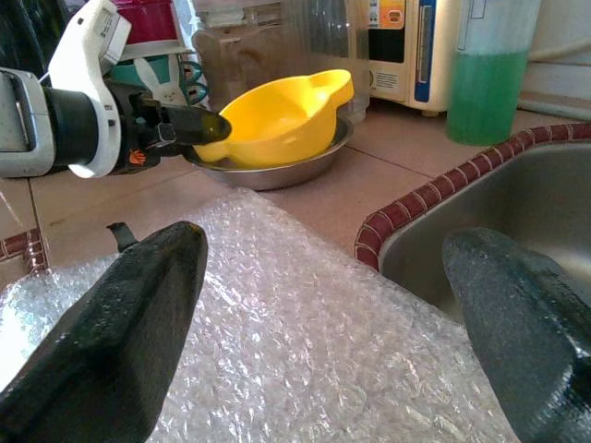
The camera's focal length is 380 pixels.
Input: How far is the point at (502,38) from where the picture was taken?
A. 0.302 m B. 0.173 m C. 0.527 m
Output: A.
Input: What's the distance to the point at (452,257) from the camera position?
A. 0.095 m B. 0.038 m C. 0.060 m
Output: A.
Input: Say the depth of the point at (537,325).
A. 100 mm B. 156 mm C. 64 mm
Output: C.
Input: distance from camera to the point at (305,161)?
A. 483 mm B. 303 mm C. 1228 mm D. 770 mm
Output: B.
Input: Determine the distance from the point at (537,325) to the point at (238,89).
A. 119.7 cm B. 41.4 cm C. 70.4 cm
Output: B.
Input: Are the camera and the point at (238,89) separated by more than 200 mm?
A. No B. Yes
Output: B.
